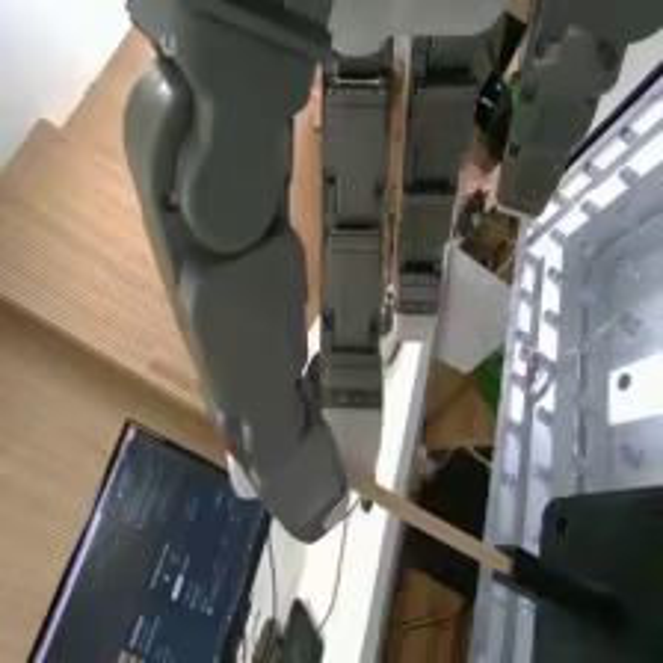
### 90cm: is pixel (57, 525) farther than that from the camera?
Yes

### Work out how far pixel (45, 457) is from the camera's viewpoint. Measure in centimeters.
215.5cm

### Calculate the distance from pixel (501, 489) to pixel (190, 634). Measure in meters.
0.703m

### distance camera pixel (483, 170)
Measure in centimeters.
220.0cm

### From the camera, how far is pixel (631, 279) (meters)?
0.224m

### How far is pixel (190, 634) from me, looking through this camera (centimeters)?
73.1cm

